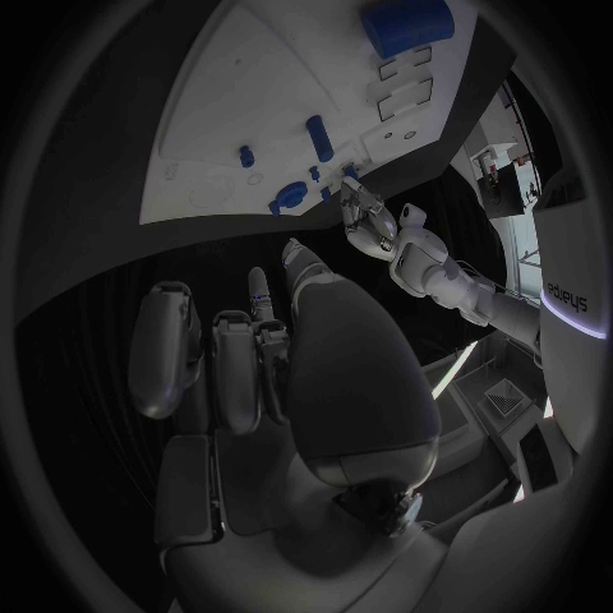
**Question:** Could you work out the distance between the spot at pixel x=262, y=184 and the spot at pixel x=188, y=152 (cm)?
**Answer:** 14.6 centimetres.

**Question:** Now determine: the spot at pixel x=333, y=176 or the spot at pixel x=188, y=152, which is farther from the camera?
**Answer:** The spot at pixel x=333, y=176.

**Question:** How far away does the spot at pixel x=262, y=184 sit from the point where this was shot (cm)?
**Answer:** 23.7 centimetres.

**Question:** what is distance of the spot at pixel x=176, y=165 to the camera
In cm, please.
**Answer:** 12.0 centimetres.

**Question:** Which one is closer to the lens, the spot at pixel x=219, y=190 or the spot at pixel x=239, y=219, in this image?
**Answer:** The spot at pixel x=219, y=190.

**Question:** depth from camera for the spot at pixel x=188, y=161
In cm, please.
**Answer:** 12.5 centimetres.

